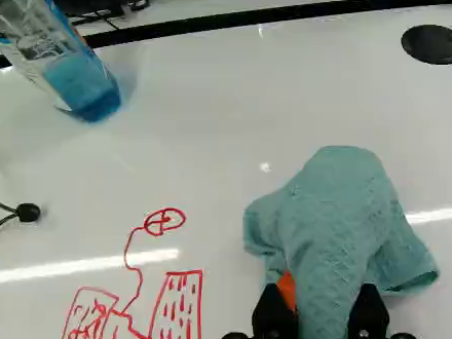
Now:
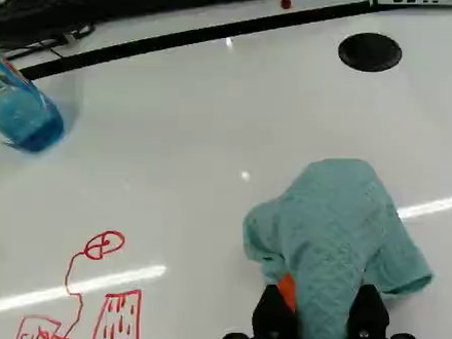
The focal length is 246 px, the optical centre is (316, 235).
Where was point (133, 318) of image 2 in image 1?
[194, 298]
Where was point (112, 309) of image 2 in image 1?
[173, 287]
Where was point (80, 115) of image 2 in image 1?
[136, 88]
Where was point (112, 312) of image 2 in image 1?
[173, 291]
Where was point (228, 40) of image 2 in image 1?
[290, 23]
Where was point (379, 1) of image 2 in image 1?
out of view
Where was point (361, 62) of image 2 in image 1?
[424, 53]
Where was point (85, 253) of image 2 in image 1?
[145, 228]
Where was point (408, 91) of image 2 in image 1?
out of view
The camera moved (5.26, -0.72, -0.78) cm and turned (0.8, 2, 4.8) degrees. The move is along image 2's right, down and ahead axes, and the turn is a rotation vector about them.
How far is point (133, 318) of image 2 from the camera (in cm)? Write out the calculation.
Same point in image 1: (194, 298)
Lens distortion: small
Without the rotation = (194, 298) rotated by (-0.8, -2, -4.8) degrees = (189, 313)
Shift in x = 189 - 133 = 56 px
Pixels from centre = 189 - 316 = -127 px
Depth = (focal length * move right - pixels from centre * move ahead) / shift = (246 * 5.26 - (-127) * (-0.78)) / 56 = (1293.96 - 99.06) / 56 = 1194.9 / 56 = 21.3 cm
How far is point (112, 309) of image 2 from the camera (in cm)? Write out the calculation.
Same point in image 1: (173, 287)
Lens distortion: small
Without the rotation = (173, 287) rotated by (-0.8, -2, -4.8) degrees = (166, 304)
Shift in x = 166 - 112 = 54 px
Pixels from centre = 166 - 316 = -150 px
Depth = (focal length * move right - pixels from centre * move ahead) / shift = (246 * 5.26 - (-150) * (-0.78)) / 54 = (1293.96 - 117) / 54 = 1176.96 / 54 = 21.8 cm
